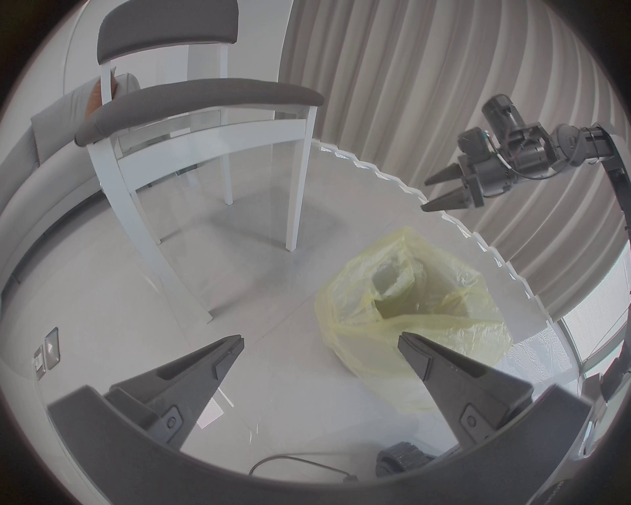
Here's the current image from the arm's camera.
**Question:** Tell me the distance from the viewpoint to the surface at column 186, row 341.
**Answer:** 326 millimetres

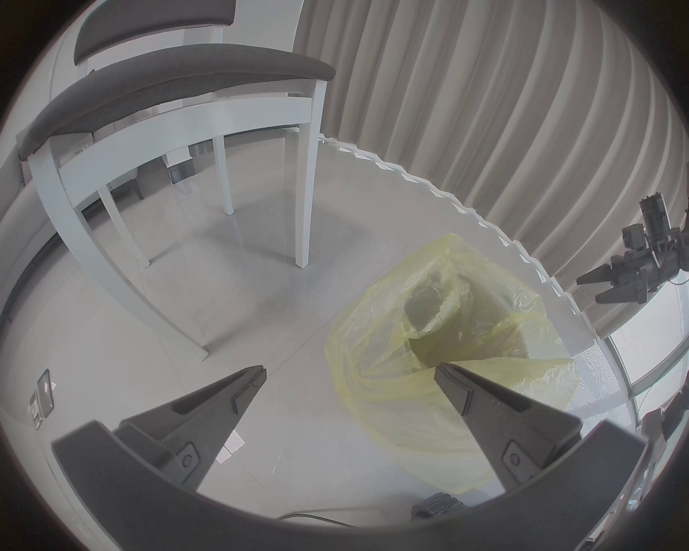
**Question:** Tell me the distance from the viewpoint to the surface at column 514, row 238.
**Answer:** 920 millimetres

